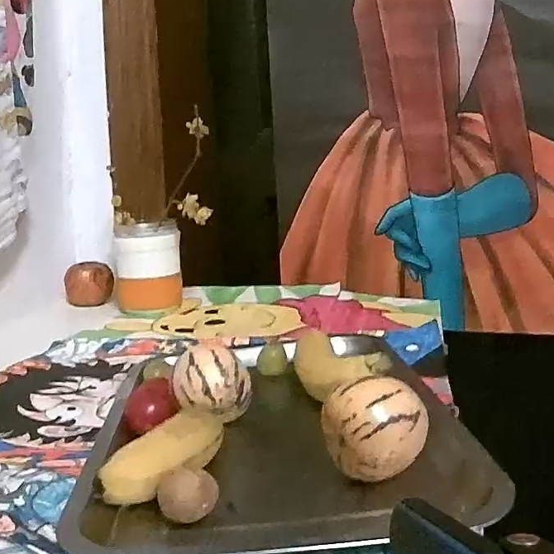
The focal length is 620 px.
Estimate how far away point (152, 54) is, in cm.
76.1
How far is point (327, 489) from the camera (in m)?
0.296
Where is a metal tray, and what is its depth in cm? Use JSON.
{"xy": [456, 488], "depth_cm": 27.3}
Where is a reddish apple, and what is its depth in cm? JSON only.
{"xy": [88, 283], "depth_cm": 79.1}
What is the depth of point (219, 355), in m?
0.380
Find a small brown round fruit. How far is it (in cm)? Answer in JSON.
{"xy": [188, 494], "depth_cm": 27.2}
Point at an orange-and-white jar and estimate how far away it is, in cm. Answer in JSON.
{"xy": [148, 273], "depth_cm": 72.7}
